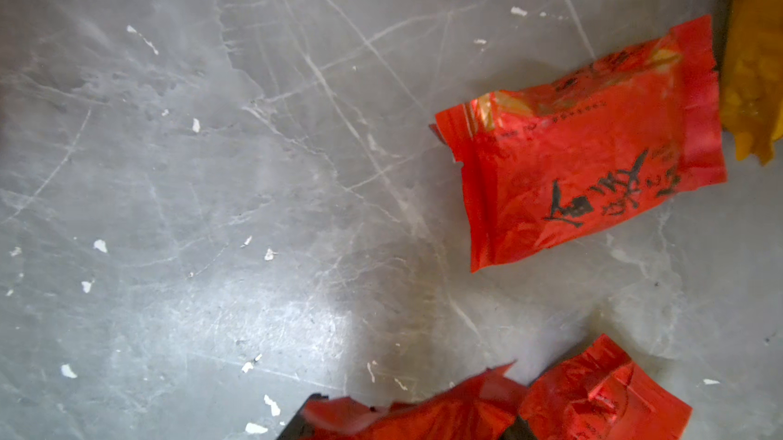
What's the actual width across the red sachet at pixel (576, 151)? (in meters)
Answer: Around 0.051 m across.
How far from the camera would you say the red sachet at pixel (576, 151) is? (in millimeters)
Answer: It's about 98 mm away.
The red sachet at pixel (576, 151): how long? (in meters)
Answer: My estimate is 0.086 m.
